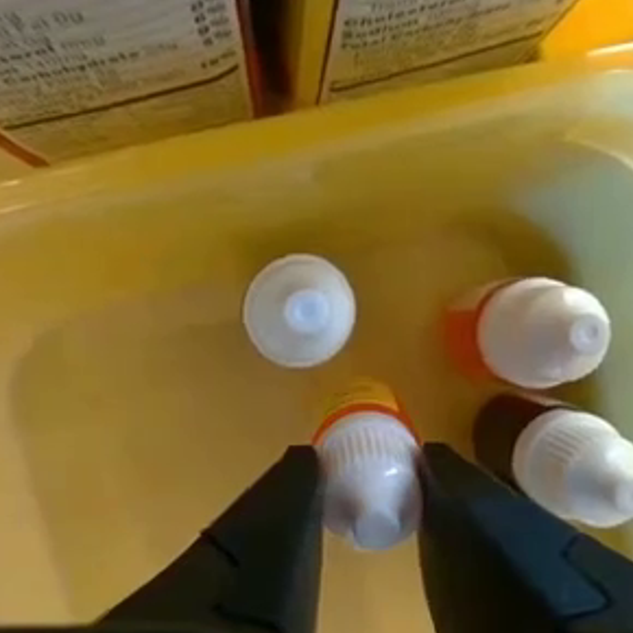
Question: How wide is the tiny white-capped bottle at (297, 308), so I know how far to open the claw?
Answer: The tiny white-capped bottle at (297, 308): about 0.7 inches.

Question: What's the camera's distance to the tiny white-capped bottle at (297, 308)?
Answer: Estimated at 4.0 inches.

